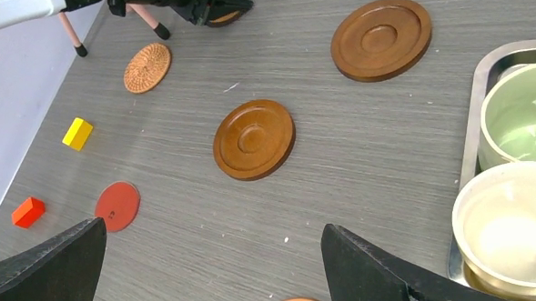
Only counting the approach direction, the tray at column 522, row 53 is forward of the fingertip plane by 24.9 centimeters.
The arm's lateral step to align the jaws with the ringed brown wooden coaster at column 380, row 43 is 19.1 centimeters to the right.
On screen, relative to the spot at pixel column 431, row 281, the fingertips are higher.
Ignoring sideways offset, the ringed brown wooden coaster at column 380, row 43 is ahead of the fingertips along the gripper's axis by 33.5 centimeters.
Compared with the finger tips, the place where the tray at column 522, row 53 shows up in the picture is higher.
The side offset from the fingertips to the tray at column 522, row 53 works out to 28.9 centimeters to the right.
